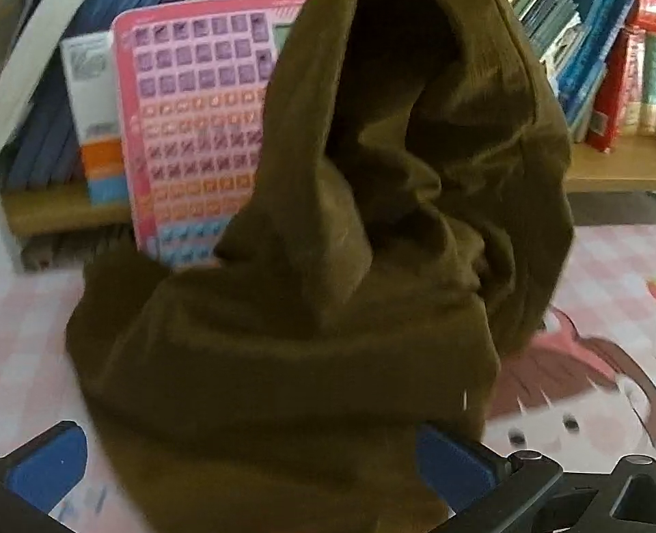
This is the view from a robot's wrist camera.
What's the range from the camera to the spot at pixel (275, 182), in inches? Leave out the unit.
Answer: 7
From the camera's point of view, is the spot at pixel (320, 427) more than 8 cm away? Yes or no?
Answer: yes
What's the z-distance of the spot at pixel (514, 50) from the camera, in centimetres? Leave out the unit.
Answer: 20
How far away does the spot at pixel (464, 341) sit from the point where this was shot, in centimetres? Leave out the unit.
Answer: 20
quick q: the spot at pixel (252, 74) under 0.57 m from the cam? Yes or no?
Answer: yes
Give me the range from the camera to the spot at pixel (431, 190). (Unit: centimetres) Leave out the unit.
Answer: 22
